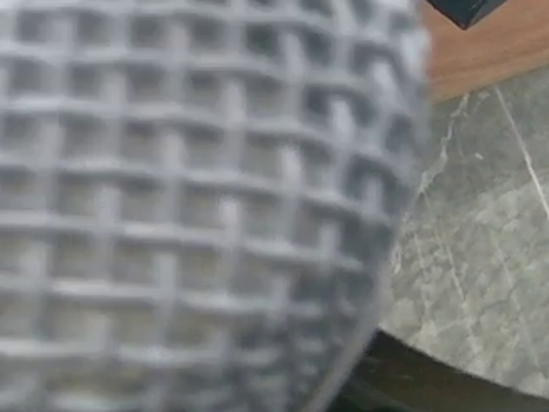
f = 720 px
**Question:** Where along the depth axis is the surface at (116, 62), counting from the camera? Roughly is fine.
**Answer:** 7 centimetres

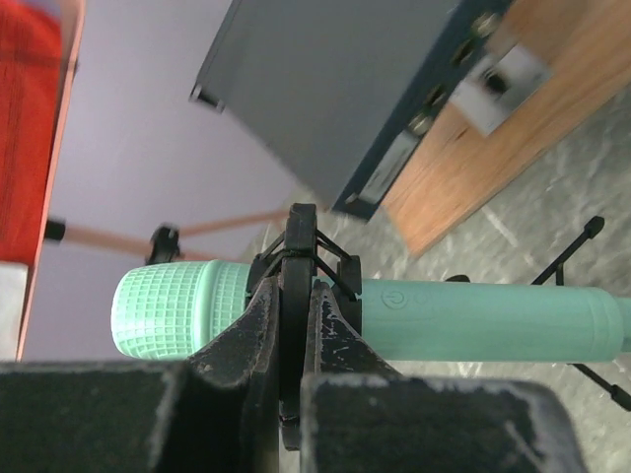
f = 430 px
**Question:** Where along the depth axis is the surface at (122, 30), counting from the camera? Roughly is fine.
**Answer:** 51 centimetres

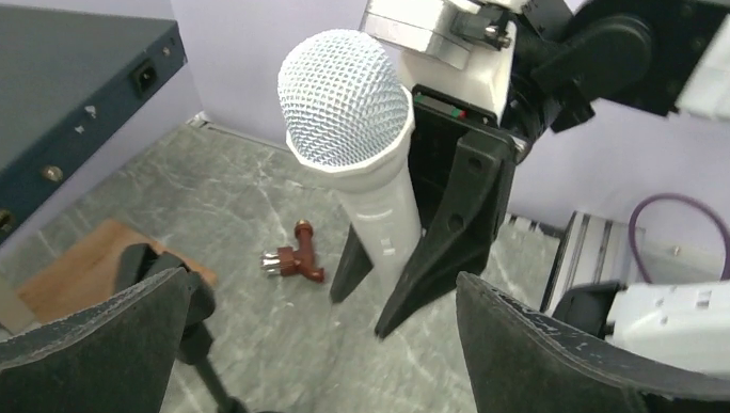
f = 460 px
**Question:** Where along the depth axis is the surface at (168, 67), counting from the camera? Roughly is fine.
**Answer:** 44 centimetres

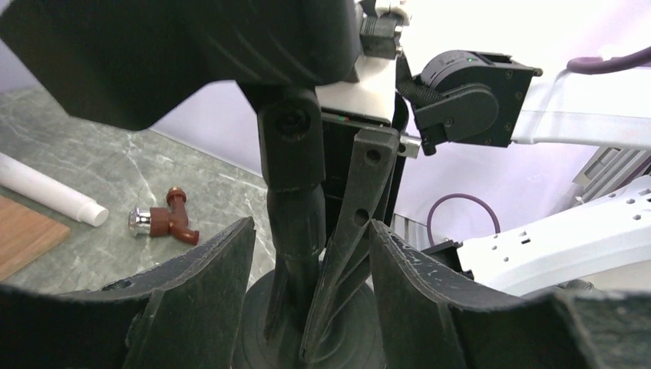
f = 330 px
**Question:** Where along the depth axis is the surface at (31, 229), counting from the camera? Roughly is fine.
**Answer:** 37 centimetres

